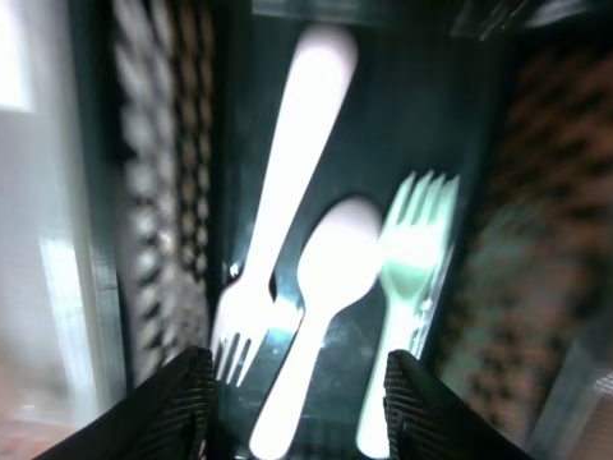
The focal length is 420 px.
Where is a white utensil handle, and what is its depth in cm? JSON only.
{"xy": [323, 61], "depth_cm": 15.0}
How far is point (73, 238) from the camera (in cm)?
19.6
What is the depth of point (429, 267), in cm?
17.9
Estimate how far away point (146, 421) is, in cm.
6.6
